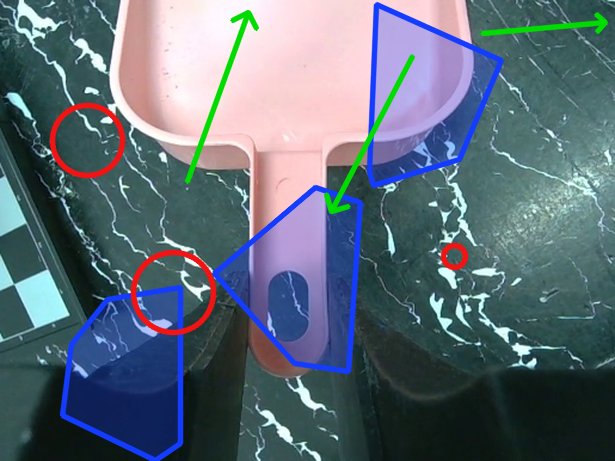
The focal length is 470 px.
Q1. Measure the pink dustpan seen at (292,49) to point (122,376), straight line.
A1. 13.5 centimetres.

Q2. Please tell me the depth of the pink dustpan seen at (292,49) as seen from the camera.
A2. 17.0 centimetres.

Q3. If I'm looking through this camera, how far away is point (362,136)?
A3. 15.1 centimetres.

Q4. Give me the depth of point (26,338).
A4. 34.0 centimetres.

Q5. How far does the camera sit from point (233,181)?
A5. 29.3 centimetres.

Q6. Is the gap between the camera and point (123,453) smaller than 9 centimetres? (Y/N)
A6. Y.

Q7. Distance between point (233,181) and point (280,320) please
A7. 9.5 centimetres.

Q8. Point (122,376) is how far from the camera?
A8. 6.9 centimetres.

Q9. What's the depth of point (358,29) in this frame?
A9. 16.9 centimetres.

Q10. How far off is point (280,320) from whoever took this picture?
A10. 30.4 centimetres.

